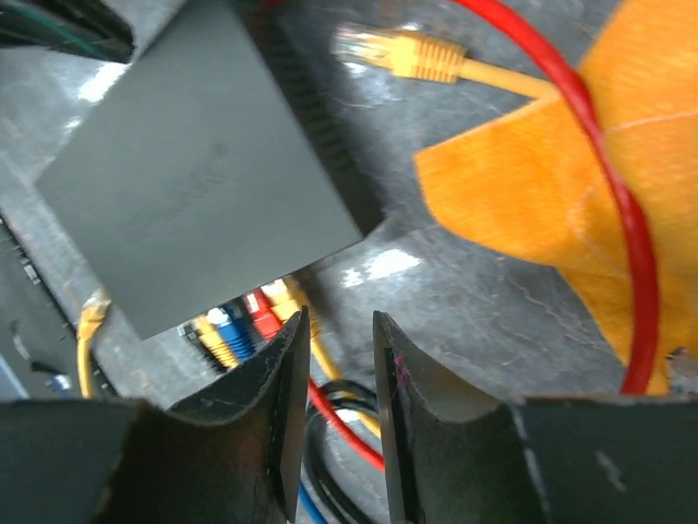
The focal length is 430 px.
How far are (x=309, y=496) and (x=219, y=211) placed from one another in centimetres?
17.8

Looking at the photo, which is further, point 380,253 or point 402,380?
point 380,253

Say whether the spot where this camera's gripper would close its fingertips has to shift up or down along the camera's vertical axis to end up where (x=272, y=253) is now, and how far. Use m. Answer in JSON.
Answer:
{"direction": "up", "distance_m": 0.025}

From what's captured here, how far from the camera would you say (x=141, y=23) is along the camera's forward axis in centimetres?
19.3

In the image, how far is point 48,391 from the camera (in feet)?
1.159

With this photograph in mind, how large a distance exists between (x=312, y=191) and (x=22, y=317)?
30.5cm

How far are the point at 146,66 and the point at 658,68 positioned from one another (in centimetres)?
16.1

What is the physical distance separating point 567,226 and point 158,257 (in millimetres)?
176

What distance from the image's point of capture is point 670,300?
0.113 meters

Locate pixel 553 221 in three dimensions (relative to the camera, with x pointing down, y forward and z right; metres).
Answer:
(-0.013, 0.129, 0.063)

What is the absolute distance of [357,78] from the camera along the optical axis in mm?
161

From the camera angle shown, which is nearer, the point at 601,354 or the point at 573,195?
the point at 573,195

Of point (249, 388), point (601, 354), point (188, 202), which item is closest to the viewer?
point (249, 388)

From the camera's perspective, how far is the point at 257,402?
0.074 meters

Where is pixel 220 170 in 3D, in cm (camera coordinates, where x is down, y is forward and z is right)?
(-3.7, 17.1, -5.1)

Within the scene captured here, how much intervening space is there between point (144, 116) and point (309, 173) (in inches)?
2.98

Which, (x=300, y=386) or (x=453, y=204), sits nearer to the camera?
(x=300, y=386)

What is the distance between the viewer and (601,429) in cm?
3.3

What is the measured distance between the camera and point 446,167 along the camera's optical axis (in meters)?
0.150

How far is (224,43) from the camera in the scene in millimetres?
142

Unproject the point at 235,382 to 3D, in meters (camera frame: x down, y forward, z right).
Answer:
(0.024, 0.086, -0.023)

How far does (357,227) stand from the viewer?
156 mm

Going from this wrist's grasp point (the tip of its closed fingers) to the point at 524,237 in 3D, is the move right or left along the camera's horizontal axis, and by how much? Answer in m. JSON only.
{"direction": "right", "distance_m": 0.058}

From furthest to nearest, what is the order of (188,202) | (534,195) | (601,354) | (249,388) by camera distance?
(188,202), (601,354), (534,195), (249,388)

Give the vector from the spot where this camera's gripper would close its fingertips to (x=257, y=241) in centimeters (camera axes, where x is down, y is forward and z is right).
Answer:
(-3.0, 2.8, -3.5)

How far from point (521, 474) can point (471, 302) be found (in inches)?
5.75

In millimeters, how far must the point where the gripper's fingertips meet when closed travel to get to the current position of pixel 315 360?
78
